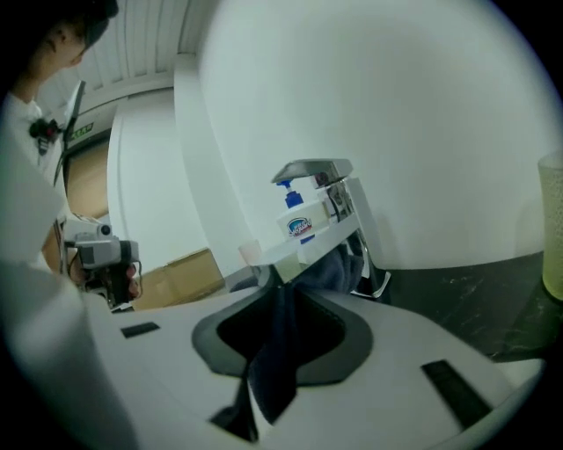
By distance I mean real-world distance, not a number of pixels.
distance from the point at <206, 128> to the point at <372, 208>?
Approximately 900 mm
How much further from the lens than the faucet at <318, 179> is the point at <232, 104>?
Approximately 241 mm
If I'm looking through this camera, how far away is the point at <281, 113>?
Approximately 253 mm
